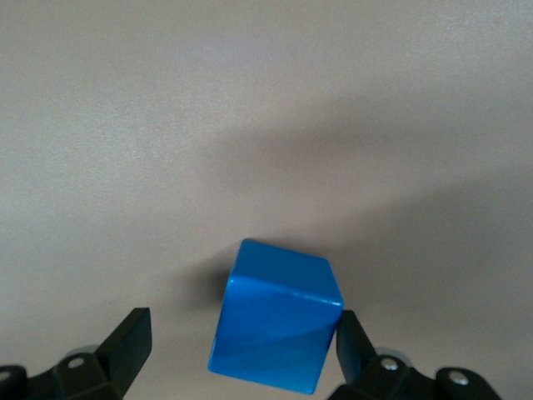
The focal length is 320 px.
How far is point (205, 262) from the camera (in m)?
0.18
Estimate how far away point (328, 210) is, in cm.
17.6
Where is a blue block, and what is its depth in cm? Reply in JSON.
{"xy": [281, 307], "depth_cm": 13.5}
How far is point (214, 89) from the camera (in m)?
0.16
